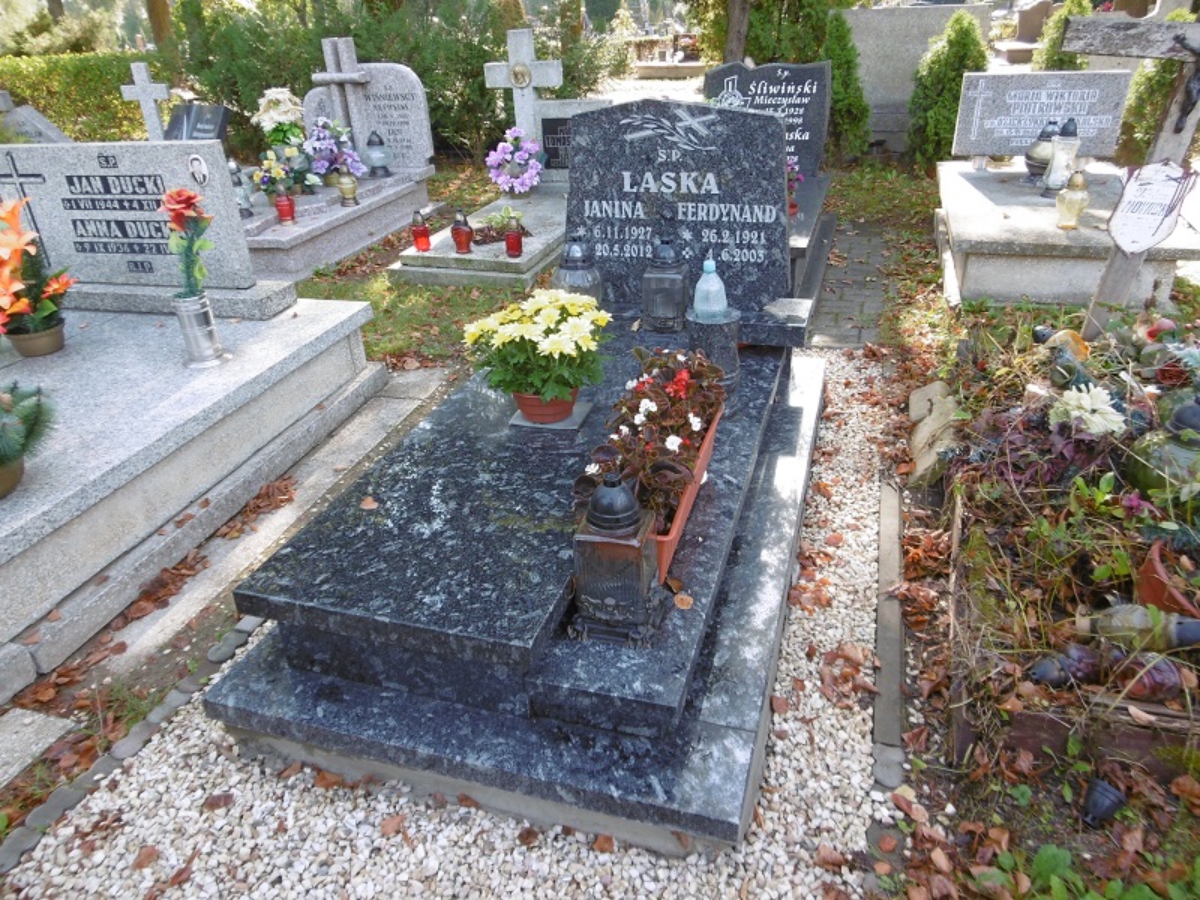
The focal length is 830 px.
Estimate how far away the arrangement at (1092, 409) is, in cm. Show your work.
Opposite edges: (1047, 415), (1125, 416)
Real size ≈ 22.0 cm
Apparent size = √((1125 − 1047)² + (416 − 415)²) = 78 px
Depth = focal length × real size ÷ apparent size = 830 × 22.0 ÷ 78 = 234.1 cm
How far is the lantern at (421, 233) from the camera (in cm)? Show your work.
Opposite edges: (418, 210), (423, 252)
Real size ≈ 22.1 cm
Apparent size = √((423 − 418)² + (252 − 210)²) = 42 px
Depth = focal length × real size ÷ apparent size = 830 × 22.1 ÷ 42 = 436.7 cm
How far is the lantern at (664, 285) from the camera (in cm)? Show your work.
Opposite edges: (663, 238), (663, 332)
Real size ≈ 30.4 cm
Apparent size = 332 − 238 = 94 px
Depth = focal length × real size ÷ apparent size = 830 × 30.4 ÷ 94 = 268.4 cm
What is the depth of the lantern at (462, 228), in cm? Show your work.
Opposite edges: (461, 208), (461, 254)
Real size ≈ 23.9 cm
Apparent size = 254 − 208 = 46 px
Depth = focal length × real size ÷ apparent size = 830 × 23.9 ÷ 46 = 431.2 cm
